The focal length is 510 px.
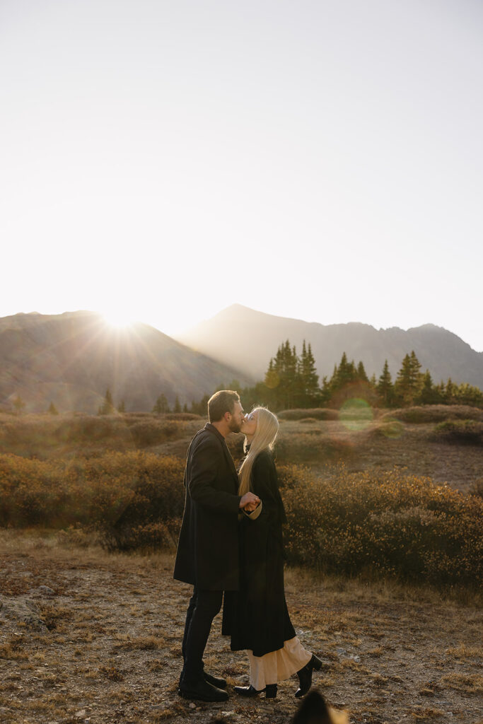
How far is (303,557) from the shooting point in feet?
32.6

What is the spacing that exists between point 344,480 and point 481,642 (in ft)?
19.4

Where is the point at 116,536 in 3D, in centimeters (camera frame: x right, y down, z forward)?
(-284, 395, 1152)

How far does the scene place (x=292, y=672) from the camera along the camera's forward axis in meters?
4.23

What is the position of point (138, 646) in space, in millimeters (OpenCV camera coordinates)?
(-1145, 3178, 5672)

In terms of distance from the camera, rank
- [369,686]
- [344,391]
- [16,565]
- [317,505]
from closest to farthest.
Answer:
[369,686], [16,565], [317,505], [344,391]

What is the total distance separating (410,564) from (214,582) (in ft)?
21.2

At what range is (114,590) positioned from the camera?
8.22 meters

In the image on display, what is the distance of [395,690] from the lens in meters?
4.83

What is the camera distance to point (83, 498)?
1466 centimetres

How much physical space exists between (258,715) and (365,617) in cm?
388

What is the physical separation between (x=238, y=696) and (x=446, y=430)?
22.3m

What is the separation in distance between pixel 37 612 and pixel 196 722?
3.37 m

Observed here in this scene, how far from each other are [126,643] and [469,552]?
6.25 meters

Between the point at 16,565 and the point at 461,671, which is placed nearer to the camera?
the point at 461,671

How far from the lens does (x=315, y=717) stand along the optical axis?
3.98m

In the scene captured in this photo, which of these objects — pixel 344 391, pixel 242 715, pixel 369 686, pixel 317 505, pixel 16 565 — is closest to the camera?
pixel 242 715

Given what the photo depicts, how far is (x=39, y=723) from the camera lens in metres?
3.72

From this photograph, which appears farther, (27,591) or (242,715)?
(27,591)

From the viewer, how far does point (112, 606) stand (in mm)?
7266

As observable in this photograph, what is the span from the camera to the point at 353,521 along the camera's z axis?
10406mm

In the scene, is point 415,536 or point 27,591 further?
point 415,536

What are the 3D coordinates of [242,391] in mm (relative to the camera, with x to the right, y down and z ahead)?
(199, 4135, 71562)
